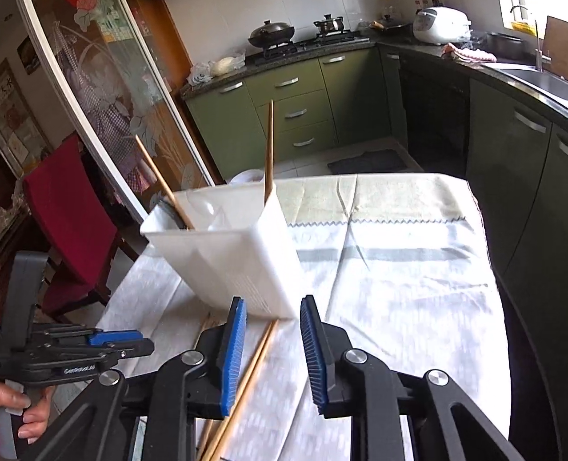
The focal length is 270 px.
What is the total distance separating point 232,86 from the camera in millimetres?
1498

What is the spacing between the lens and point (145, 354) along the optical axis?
0.764 feet

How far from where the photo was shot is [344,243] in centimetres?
38.2

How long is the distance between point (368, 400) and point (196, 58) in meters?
2.32

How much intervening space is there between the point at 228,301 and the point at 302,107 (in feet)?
5.22

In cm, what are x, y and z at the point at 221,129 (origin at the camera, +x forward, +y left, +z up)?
(170.3, 40.7, 67.1)

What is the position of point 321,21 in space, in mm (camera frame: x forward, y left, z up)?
(1435, -272, 1400)

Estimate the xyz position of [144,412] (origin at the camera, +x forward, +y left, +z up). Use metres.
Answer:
(0.059, 0.040, -0.053)

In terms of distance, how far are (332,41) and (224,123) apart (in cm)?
92.3

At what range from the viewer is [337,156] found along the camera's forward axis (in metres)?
1.90

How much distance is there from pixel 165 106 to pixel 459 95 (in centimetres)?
144.8

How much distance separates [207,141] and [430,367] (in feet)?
5.98

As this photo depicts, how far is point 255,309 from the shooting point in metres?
0.32

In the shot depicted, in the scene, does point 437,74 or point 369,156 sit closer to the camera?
point 437,74

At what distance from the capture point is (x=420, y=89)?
3.589ft

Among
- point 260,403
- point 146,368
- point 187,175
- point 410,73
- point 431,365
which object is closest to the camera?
point 431,365

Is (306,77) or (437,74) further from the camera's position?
(306,77)

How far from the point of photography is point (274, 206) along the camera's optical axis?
0.24 metres

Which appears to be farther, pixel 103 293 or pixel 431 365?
pixel 103 293

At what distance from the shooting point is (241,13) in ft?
5.15

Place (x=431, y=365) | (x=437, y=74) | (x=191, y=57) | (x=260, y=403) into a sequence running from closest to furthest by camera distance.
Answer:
1. (x=431, y=365)
2. (x=260, y=403)
3. (x=437, y=74)
4. (x=191, y=57)

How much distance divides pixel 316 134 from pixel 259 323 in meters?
1.66

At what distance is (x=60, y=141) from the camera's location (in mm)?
2028
